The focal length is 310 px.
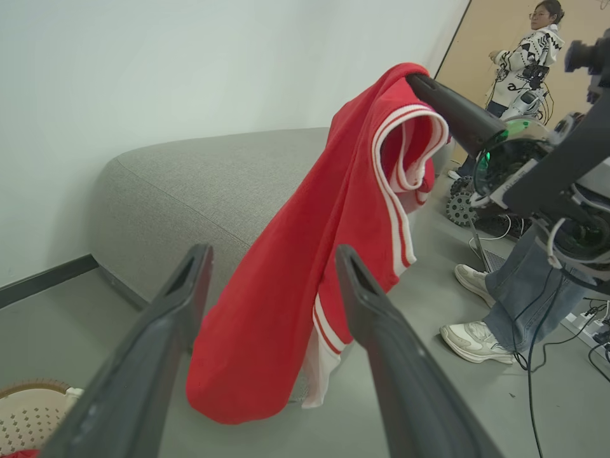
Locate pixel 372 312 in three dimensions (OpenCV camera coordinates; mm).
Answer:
(19, 24, 90)

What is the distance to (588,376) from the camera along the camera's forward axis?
3.322 feet

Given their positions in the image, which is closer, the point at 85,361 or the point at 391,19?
the point at 85,361

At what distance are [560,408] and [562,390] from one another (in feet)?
0.298

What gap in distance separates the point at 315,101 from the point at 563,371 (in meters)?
1.278

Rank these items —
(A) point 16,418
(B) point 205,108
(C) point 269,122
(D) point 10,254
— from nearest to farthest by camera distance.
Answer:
(A) point 16,418 < (D) point 10,254 < (B) point 205,108 < (C) point 269,122

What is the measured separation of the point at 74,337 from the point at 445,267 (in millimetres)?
1359

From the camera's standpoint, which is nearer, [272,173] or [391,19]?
[272,173]

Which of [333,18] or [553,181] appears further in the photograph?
[333,18]

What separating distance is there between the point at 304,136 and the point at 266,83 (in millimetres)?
206

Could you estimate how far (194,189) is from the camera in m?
0.508

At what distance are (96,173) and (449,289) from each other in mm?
1222

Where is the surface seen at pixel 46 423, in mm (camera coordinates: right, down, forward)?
(-352, 267, 357)

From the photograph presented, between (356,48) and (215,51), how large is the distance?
2.916ft

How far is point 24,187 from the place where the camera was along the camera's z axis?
479mm

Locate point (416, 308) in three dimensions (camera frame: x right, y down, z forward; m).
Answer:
(0.364, 0.264, 1.041)

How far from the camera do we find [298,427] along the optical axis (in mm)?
574

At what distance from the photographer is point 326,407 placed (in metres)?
0.627

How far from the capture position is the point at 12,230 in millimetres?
489

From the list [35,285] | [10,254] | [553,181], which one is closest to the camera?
[553,181]

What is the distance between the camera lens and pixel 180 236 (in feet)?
1.546

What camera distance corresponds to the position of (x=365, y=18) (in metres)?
1.332

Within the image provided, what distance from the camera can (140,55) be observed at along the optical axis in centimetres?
56.0
